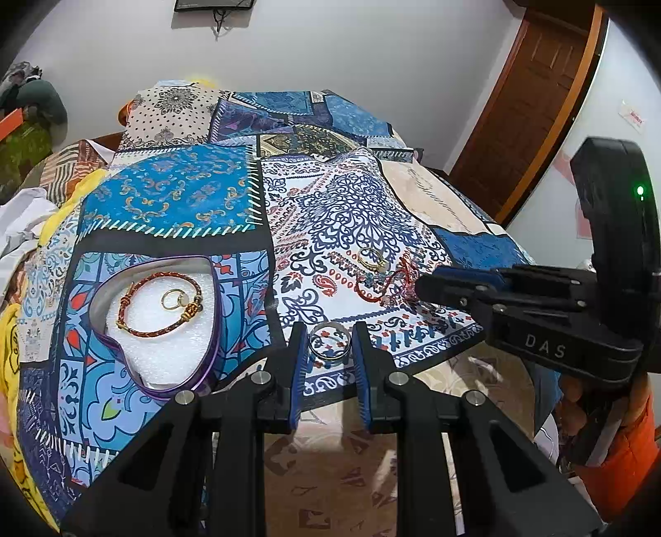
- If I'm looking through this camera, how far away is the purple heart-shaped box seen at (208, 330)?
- About 13.5 cm.
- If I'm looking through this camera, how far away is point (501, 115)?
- About 140.9 cm.
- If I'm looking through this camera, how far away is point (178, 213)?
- About 22.8 cm.
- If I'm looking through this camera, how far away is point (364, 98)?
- About 139.7 cm.
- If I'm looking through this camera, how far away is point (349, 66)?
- About 118.2 cm.
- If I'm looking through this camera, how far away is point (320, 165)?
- About 32.6 cm.
